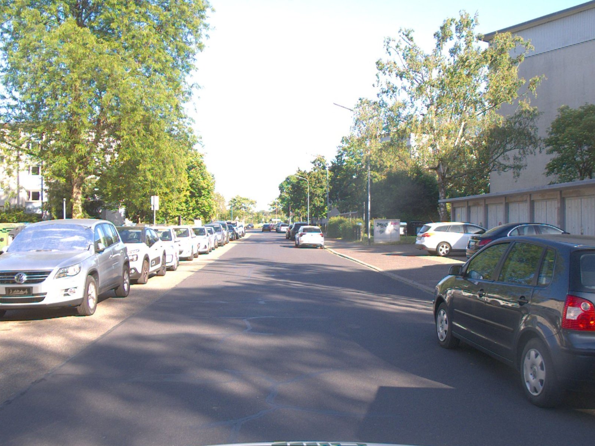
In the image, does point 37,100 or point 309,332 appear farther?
point 37,100

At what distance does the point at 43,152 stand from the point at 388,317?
107 ft

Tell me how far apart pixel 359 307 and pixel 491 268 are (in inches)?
185

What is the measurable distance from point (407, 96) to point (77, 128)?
73.5 feet

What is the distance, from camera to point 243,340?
7897mm

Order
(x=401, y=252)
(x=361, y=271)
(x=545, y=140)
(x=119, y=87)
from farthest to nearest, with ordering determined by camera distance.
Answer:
(x=545, y=140)
(x=119, y=87)
(x=401, y=252)
(x=361, y=271)

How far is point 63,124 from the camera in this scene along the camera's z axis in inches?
1425

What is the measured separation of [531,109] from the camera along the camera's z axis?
132 feet

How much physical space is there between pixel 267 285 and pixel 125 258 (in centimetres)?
378

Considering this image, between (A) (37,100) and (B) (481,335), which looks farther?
(A) (37,100)

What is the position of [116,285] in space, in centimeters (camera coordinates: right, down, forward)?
(-361, 118, 1194)

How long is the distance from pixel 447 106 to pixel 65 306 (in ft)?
117

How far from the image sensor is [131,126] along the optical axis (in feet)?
112

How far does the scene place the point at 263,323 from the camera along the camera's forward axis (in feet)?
30.2

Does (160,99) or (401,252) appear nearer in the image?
(401,252)

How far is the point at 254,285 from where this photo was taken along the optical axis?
591 inches

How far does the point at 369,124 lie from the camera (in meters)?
37.7

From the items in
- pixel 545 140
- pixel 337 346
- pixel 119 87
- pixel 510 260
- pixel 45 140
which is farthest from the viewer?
pixel 545 140

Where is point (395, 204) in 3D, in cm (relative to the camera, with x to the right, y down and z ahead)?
(1002, -181, 6129)

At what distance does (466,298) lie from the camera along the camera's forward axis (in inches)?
274

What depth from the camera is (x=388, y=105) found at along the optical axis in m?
43.4

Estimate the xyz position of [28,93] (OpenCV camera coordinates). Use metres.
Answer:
(-15.53, -7.11, 34.32)

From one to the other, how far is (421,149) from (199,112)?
50.6 ft
